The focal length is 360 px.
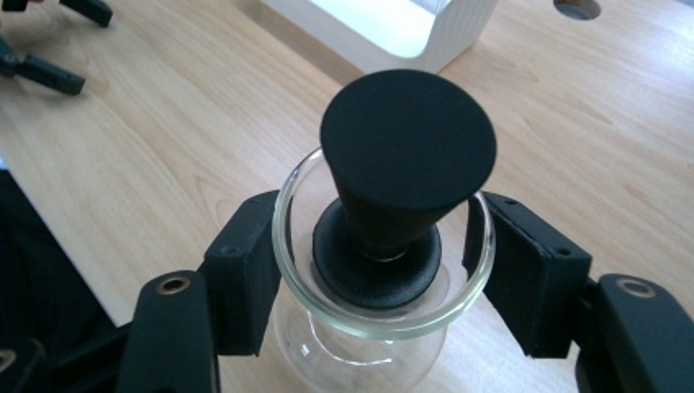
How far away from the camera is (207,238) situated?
0.253 meters

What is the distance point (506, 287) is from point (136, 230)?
0.254 meters

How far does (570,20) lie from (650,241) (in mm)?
247

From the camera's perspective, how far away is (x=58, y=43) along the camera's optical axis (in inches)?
13.60

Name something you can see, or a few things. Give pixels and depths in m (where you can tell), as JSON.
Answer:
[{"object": "clear glass flask", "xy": [380, 315]}, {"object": "black stopper", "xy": [406, 154], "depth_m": 0.051}]

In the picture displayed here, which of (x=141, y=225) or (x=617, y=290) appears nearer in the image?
(x=617, y=290)

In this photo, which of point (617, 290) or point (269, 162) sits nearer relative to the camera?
point (617, 290)

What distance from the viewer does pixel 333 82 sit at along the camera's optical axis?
0.323m

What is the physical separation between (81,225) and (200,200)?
86mm

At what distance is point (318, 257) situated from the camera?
87 mm

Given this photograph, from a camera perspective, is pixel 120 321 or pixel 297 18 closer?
pixel 120 321

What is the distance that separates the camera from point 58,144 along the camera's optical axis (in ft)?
0.949

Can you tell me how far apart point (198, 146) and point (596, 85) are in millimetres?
360

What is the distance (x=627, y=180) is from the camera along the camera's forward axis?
0.914 ft

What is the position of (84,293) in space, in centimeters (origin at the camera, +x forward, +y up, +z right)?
(30.5, -8.4, -22.6)

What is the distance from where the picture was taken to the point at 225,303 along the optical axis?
2.85 inches

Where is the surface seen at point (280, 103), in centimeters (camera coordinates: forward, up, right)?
(31.1, 8.2, -5.7)

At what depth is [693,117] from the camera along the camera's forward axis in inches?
12.24
